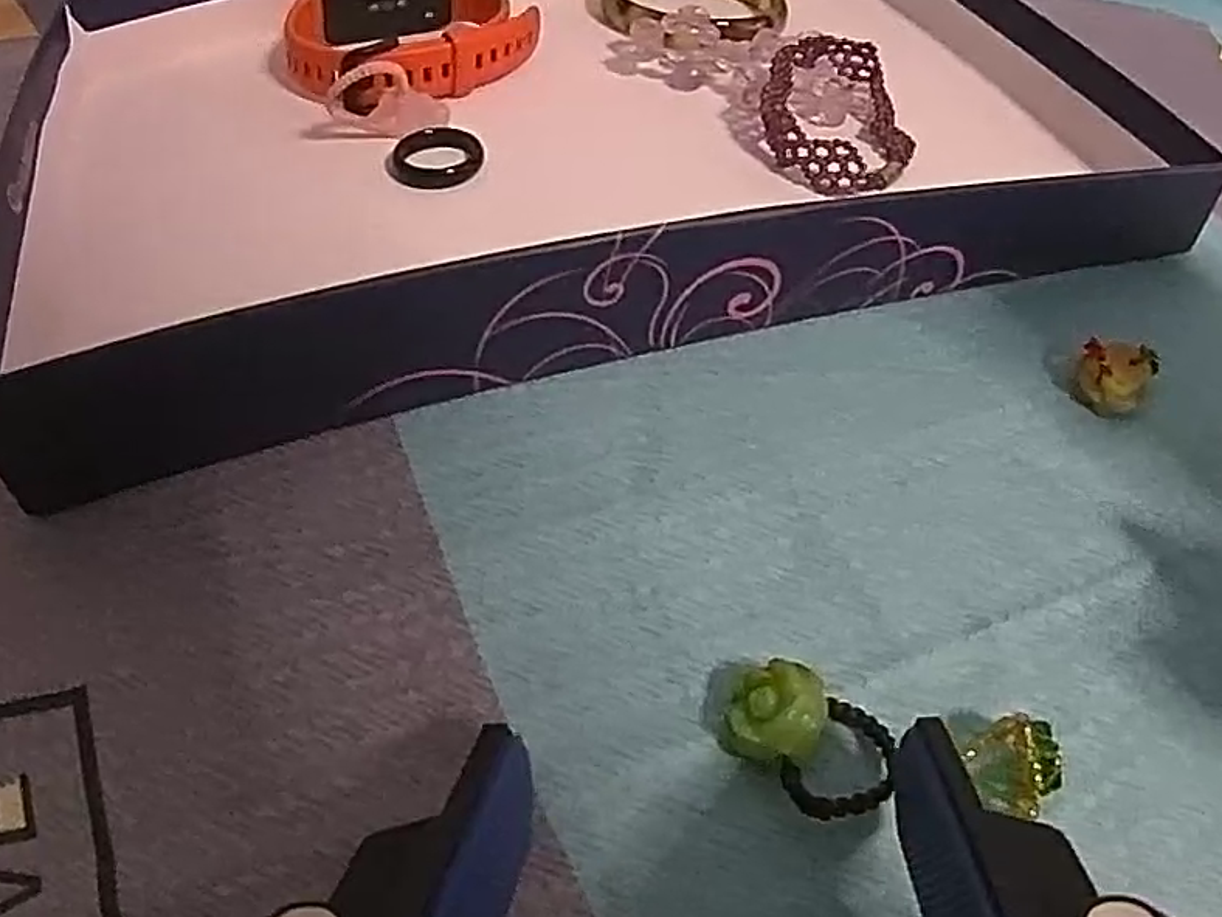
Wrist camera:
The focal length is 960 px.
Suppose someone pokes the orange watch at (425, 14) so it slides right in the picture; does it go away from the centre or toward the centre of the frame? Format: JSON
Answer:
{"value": "toward the centre"}
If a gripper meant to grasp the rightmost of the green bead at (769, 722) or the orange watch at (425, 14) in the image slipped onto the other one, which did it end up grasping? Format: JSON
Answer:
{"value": "the orange watch"}
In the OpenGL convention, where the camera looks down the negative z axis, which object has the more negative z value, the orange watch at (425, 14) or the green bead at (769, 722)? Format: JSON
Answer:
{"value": "the orange watch"}
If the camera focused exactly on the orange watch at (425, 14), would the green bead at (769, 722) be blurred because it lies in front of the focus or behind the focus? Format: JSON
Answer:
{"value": "in front of the focus"}
